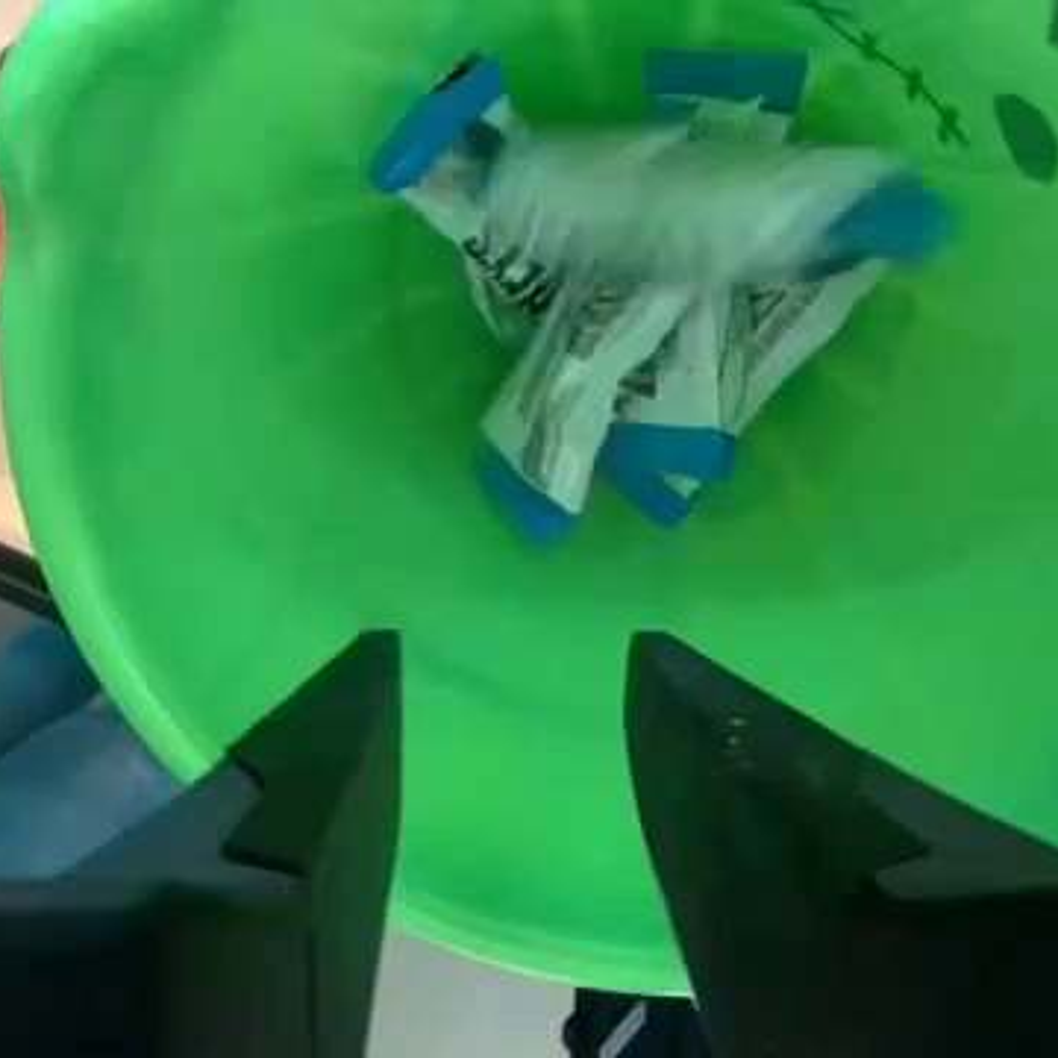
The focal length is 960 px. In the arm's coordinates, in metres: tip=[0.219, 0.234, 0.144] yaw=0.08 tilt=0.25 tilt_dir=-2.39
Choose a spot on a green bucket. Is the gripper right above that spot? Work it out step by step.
Green bucket: at (1035, 556)
Spot straight below the gripper: (596, 391)
Gap right in the picture ≈ 0.073 m
Gap up in the picture ≈ -0.010 m
Picture right, in the arm's axes = (cos(yaw), sin(yaw)) = (cos(0.08), sin(0.08)) = (0.997, 0.080)
Picture up, in the arm's axes = (-sin(yaw), cos(yaw)) = (-0.080, 0.997)
Move = gap right * picture right + gap up * picture up = 0.073 * (0.997, 0.080) + (-0.010) * (-0.080, 0.997) = (0.074, -0.004) m
Target = tip + move = (0.219, 0.234) + (0.074, -0.004) = (0.293, 0.230) m
Distance to move = sqrt(0.074^2 + (-0.004)^2) = 0.074 m
Lined up (within 0.02 m)? 0.074 >= 0.02, so no
